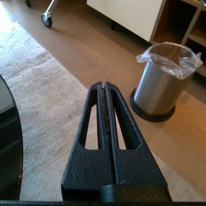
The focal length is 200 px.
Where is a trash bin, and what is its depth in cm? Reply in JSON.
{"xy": [160, 87], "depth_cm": 81.6}
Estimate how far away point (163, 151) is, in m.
0.866
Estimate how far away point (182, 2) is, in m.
1.052
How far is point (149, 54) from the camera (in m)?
0.771
